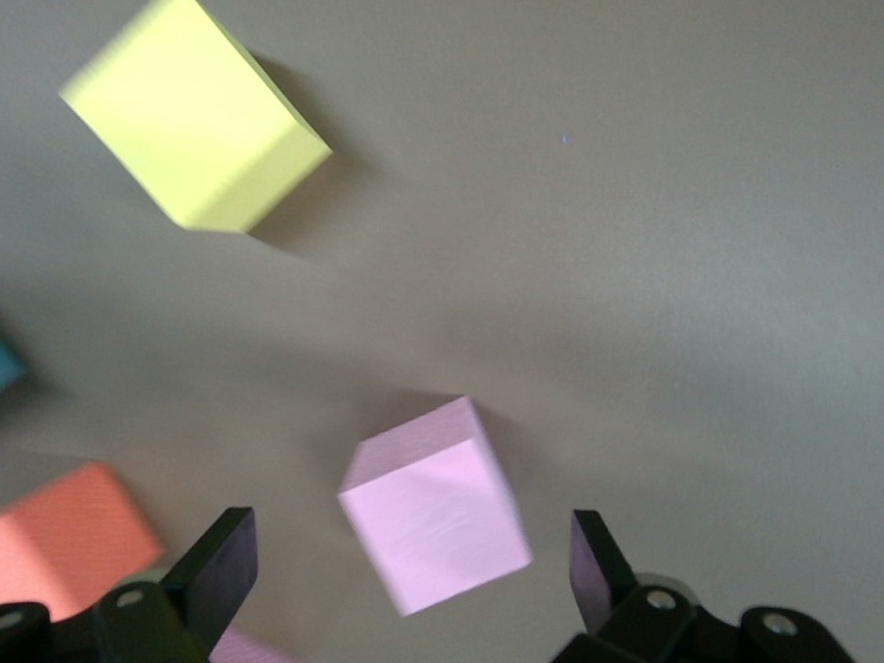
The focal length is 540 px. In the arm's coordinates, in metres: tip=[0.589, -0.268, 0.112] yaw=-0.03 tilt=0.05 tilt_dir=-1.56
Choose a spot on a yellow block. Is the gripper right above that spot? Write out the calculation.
Yellow block: pixel (173, 95)
Spot straight below the gripper: (420, 472)
Gap right in the picture: about -0.085 m
Gap up in the picture: about 0.146 m
Picture right, in the arm's axes = (cos(yaw), sin(yaw)) = (cos(-0.03), sin(-0.03)) = (1.000, -0.030)
Picture up, in the arm's axes = (-sin(yaw), cos(yaw)) = (0.030, 1.000)
Move = gap right * picture right + gap up * picture up = -0.085 * (1.000, -0.030) + 0.146 * (0.030, 1.000) = (-0.081, 0.149) m
Target = tip + move = (0.589, -0.268) + (-0.081, 0.149) = (0.508, -0.119) m
Distance to move = sqrt((-0.081)^2 + 0.149^2) = 0.170 m
Lined up (within 0.02 m)? 0.170 >= 0.02, so no
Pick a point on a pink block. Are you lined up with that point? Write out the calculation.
Pink block: pixel (424, 497)
Spot straight below the gripper: (420, 472)
Gap right in the picture: about 0.001 m
Gap up in the picture: about -0.011 m
Picture right, in the arm's axes = (cos(yaw), sin(yaw)) = (cos(-0.03), sin(-0.03)) = (1.000, -0.030)
Picture up, in the arm's axes = (-sin(yaw), cos(yaw)) = (0.030, 1.000)
Move = gap right * picture right + gap up * picture up = 0.001 * (1.000, -0.030) + (-0.011) * (0.030, 1.000) = (0.001, -0.011) m
Target = tip + move = (0.589, -0.268) + (0.001, -0.011) = (0.590, -0.279) m
Distance to move = sqrt(0.001^2 + (-0.011)^2) = 0.011 m
Lined up (within 0.02 m)? 0.011 < 0.02, so yes
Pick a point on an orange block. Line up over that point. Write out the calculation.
Orange block: pixel (75, 537)
Spot straight below the gripper: (420, 472)
Gap right in the picture: about -0.163 m
Gap up in the picture: about -0.039 m
Picture right, in the arm's axes = (cos(yaw), sin(yaw)) = (cos(-0.03), sin(-0.03)) = (1.000, -0.030)
Picture up, in the arm's axes = (-sin(yaw), cos(yaw)) = (0.030, 1.000)
Move = gap right * picture right + gap up * picture up = -0.163 * (1.000, -0.030) + (-0.039) * (0.030, 1.000) = (-0.164, -0.034) m
Target = tip + move = (0.589, -0.268) + (-0.164, -0.034) = (0.425, -0.302) m
Distance to move = sqrt((-0.164)^2 + (-0.034)^2) = 0.167 m
Lined up already (within 0.02 m)? 0.167 >= 0.02, so no
